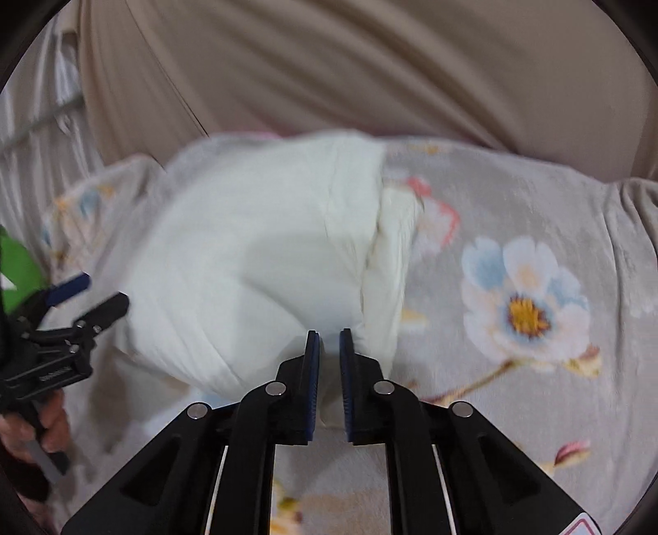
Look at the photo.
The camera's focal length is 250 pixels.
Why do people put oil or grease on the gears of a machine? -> It reduces friction and wear so the gears turn smoothly and last longer.
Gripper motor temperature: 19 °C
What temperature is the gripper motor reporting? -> The gripper motor is reporting 19 °C.
What depth does the camera see the point at (535,371) at? Round it. -> 14 centimeters
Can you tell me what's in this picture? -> A black gripper points at a bundle of white fabric lying on a grey cloth printed with flowers, with a second black gripper held by a hand at the left and beige fabric behind.
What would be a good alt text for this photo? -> A black two-fingered gripper reaches toward folded white fabric on a grey floral cloth.
Give an estimate of the distance between pixel (473,311) and the point at (535,371). Round it. -> 8 centimeters
What's the distance from my viewpoint to pixel (337,98)? Round it. -> 35 centimeters
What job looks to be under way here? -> Someone seems to be using hand-held grippers to handle or fold a piece of white fabric.
I'd like the distance from the camera to the point at (255,255). Round it. -> 14 centimeters
